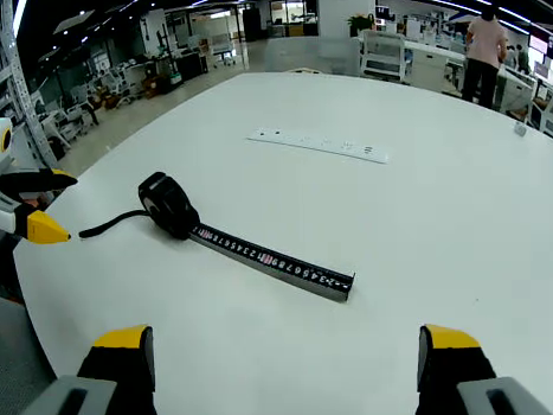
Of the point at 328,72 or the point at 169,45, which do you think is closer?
the point at 328,72

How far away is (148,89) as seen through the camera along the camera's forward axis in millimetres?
4198

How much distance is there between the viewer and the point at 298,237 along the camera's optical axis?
1.053 ft

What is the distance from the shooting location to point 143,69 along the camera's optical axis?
4.299 metres

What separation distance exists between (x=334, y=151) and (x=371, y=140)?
0.095 metres

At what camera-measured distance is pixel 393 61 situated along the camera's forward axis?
7.340 ft

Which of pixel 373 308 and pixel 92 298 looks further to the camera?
pixel 92 298

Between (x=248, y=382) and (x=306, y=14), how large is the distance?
6.564 m

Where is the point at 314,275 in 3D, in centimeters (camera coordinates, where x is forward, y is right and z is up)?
(25.8, 4.0, -7.2)

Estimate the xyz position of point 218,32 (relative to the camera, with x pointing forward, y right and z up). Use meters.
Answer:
(4.824, -1.432, 4.158)

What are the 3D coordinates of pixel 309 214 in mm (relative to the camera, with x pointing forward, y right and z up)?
(350, 46, -9)

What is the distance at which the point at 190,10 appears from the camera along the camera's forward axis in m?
4.432

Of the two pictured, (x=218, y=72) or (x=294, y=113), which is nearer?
(x=294, y=113)

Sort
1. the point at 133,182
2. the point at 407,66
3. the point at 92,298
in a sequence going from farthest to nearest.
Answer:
1. the point at 407,66
2. the point at 133,182
3. the point at 92,298

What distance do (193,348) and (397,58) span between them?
9.944 feet

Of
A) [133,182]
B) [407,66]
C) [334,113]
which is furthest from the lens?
[407,66]

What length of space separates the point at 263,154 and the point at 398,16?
19.103ft

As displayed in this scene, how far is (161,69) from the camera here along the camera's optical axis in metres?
4.184

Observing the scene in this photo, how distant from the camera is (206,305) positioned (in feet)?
0.860

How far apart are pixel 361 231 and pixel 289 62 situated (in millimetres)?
1032

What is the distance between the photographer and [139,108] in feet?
12.330

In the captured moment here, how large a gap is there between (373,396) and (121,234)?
16.51 inches

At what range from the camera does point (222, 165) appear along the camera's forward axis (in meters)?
0.471
